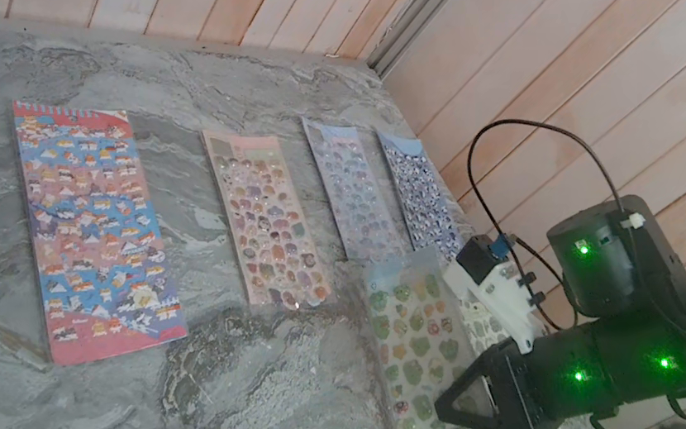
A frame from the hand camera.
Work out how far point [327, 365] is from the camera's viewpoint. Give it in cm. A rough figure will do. Approx. 53 centimetres
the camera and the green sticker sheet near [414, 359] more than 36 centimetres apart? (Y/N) Y
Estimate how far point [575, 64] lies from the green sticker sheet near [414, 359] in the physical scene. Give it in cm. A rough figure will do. Approx. 44 centimetres
